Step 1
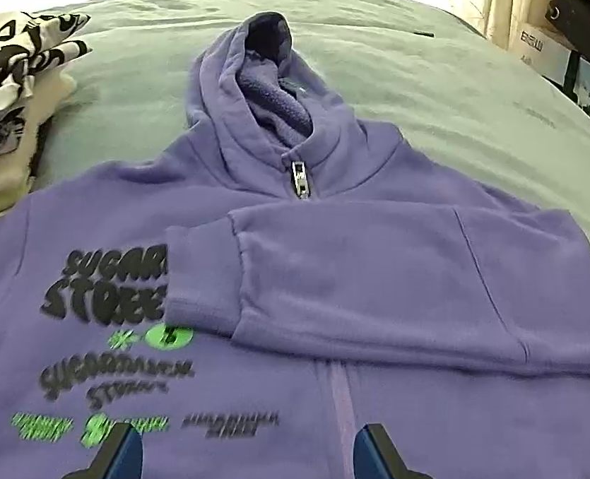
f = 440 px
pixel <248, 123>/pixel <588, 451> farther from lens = Pixel <248, 123>
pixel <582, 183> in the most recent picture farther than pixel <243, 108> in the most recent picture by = 2.5 inches
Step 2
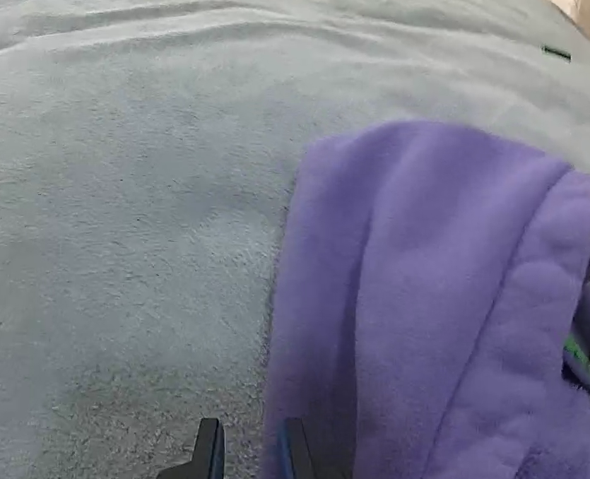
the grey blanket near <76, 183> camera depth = 7.5 inches
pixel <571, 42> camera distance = 17.8 inches
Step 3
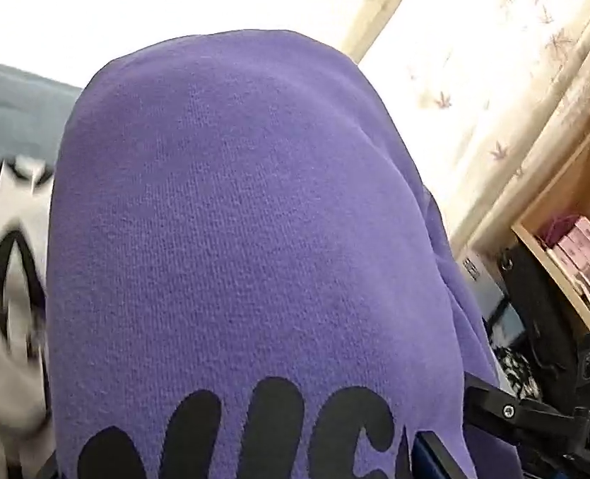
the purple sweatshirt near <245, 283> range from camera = 3.6 inches
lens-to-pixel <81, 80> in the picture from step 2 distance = 9.5 inches
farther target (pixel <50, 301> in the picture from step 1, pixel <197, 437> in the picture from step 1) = Pixel <50, 301> in the picture from step 1
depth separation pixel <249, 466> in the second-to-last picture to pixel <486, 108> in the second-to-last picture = 5.7 inches
